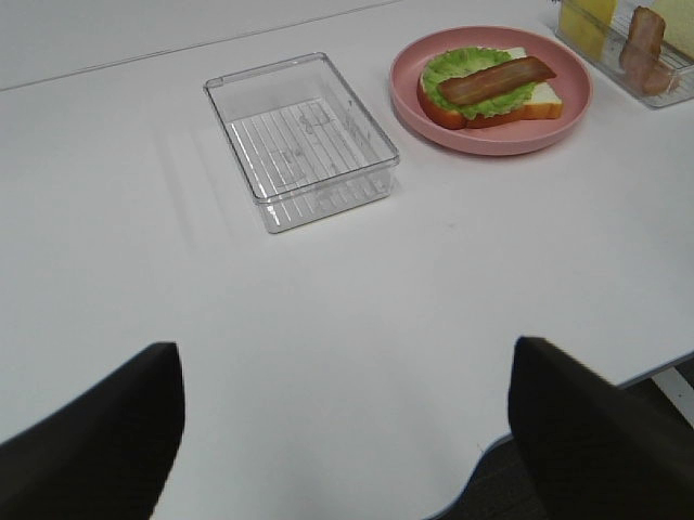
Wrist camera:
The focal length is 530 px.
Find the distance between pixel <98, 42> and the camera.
Somewhere near 69.2 cm.
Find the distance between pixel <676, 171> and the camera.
Somewhere near 51.1 cm.
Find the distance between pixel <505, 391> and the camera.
Somewhere near 37.2 cm.
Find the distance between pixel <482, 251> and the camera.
Somewhere near 45.4 cm.
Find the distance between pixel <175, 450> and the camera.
Somewhere near 11.5 cm.
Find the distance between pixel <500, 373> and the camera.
Somewhere near 38.1 cm.
